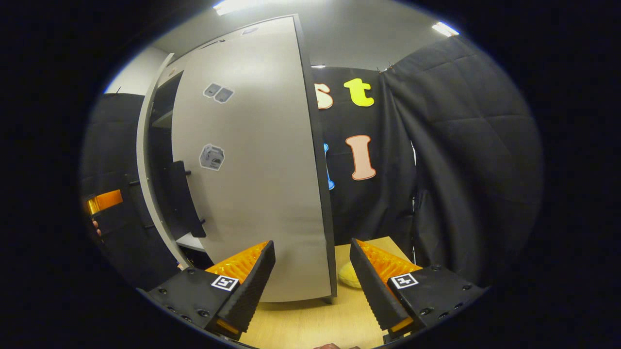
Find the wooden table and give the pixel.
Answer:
(310, 320)

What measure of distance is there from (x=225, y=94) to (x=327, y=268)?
0.40 meters

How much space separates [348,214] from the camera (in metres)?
0.90

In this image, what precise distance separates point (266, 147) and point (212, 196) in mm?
121

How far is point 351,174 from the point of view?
890mm

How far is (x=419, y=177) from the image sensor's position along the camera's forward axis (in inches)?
30.02

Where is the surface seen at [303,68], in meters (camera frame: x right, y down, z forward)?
(-0.013, -0.201, 0.189)

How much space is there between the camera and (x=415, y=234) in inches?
28.25

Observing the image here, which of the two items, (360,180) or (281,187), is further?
(360,180)

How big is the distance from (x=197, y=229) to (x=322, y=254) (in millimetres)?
217

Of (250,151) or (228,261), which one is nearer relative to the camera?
(228,261)

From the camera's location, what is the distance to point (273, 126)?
205mm

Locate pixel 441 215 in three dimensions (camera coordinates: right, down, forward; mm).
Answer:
(646, 211, 546)

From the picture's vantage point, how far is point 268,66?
18.4 centimetres

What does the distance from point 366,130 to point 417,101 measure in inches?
16.25

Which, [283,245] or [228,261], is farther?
[283,245]

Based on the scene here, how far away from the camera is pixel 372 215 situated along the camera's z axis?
36.92 inches

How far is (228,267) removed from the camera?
3.24 inches
